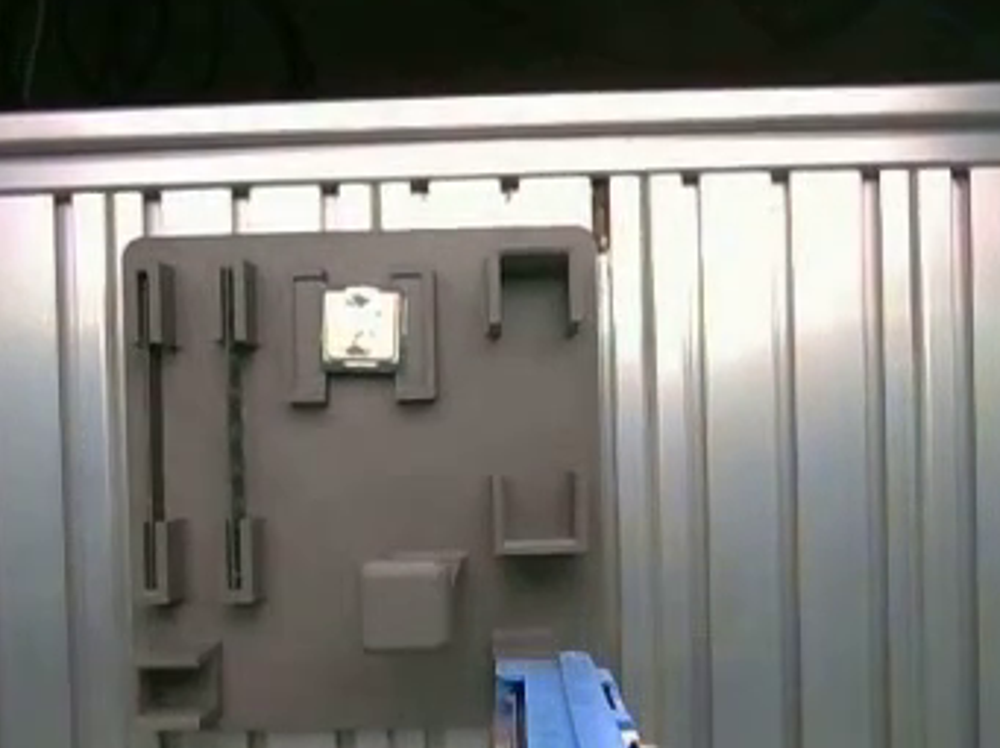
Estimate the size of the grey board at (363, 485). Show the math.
True span ~ 21.4 cm
Edges: (358, 235), (369, 725)
Span in pixels = sqrt((369 - 358)**2 + (725 - 235)**2) = 490 px
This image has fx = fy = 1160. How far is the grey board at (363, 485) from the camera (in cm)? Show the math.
Depth = focal length * true span / span in pixels = 1160 * 21.4 / 490 = 50.7 cm
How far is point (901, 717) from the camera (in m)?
0.515
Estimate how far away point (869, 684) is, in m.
0.515
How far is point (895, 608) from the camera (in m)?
0.515
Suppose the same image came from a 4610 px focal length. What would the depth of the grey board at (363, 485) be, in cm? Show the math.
Depth = focal length * true span / span in pixels = 4610 * 21.4 / 490 = 201.3 cm
